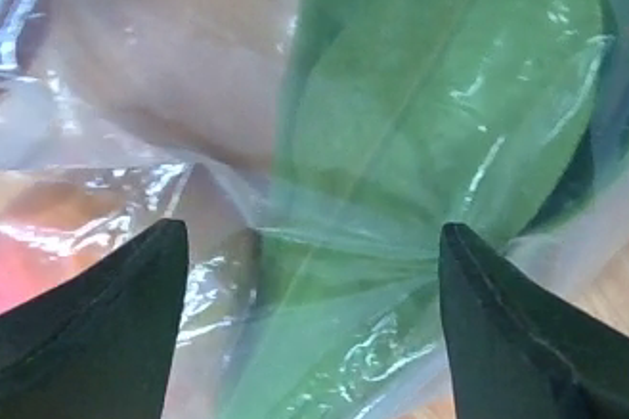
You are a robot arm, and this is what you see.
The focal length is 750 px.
Q1. In the left-right direction, how far is the long green leaf @ (x=463, y=16) from the fingers? Use a full sentence.
A1. Lining my fingers up with the long green leaf @ (x=463, y=16) takes a sideways move of 0.032 m to the right.

Q2. Along the approach axis, how far is the long green leaf @ (x=463, y=16) ahead of the jaws? Use a full sentence.
A2. The gripper's remaining advance to be level with the long green leaf @ (x=463, y=16) is 0.042 m.

